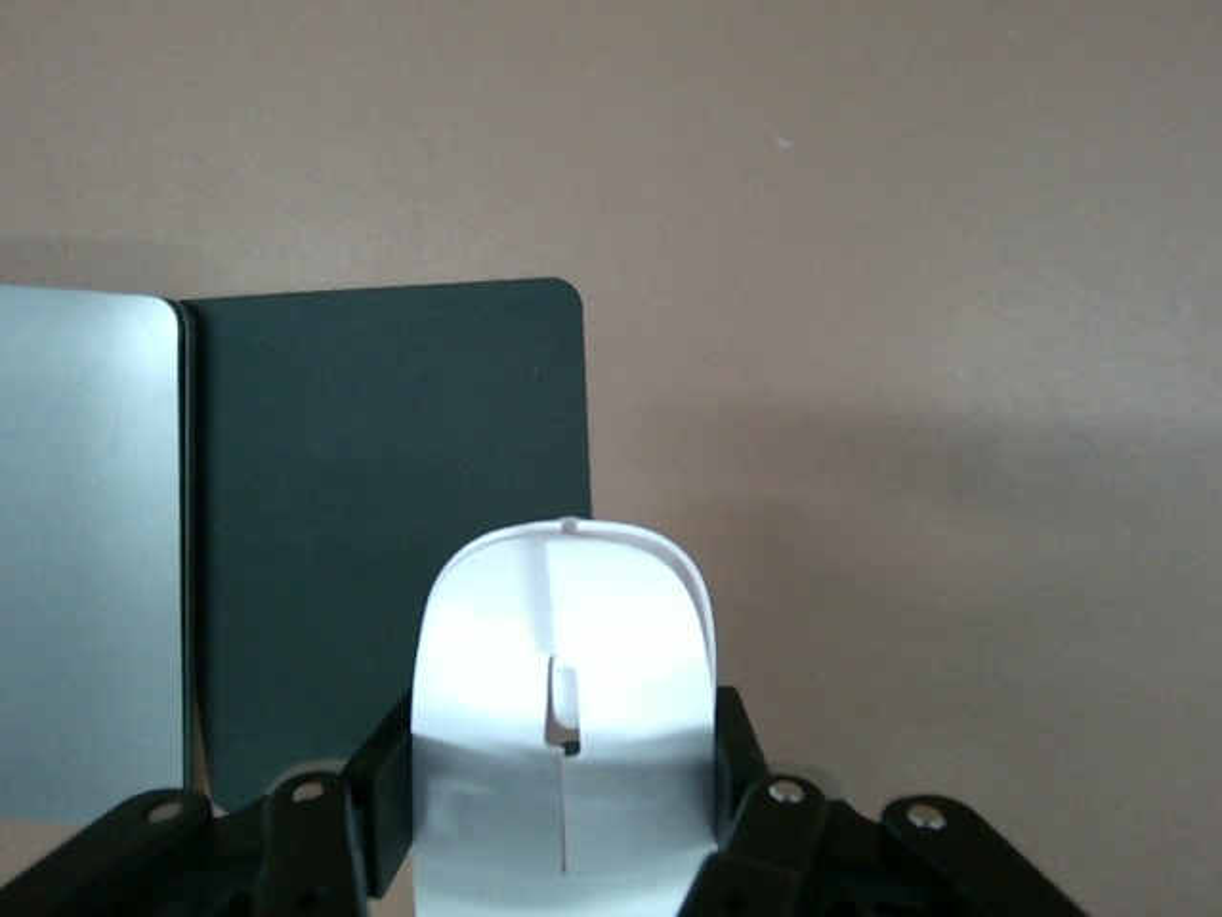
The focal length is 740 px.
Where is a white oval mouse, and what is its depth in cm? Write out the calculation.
Pixel: (566, 682)
Edge pixels: (413, 718), (713, 718)
Span in pixels = 713 − 413 = 300 px
Physical span ≈ 5.6 cm
Depth = focal length × physical span / span in pixels = 740 × 5.6 / 300 = 13.8 cm
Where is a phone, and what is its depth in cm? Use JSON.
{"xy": [96, 482], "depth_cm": 27.2}
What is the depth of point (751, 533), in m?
0.27
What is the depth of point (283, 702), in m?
0.29
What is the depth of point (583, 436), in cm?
27.1
